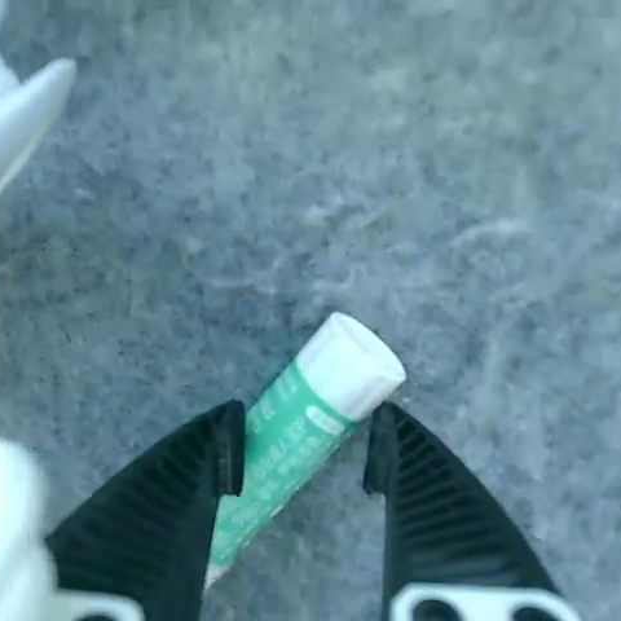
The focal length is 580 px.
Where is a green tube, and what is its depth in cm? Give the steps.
Location: (298, 434)
Opposite edges: (245, 421), (308, 479)
Apparent size = √((308 - 245)² + (479 - 421)²) = 86 px
Physical size ≈ 1.8 cm
Depth = focal length · physical size / apparent size = 580 · 1.8 / 86 = 12.1 cm
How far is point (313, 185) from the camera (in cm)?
12.4
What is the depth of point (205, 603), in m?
0.149
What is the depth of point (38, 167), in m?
0.141
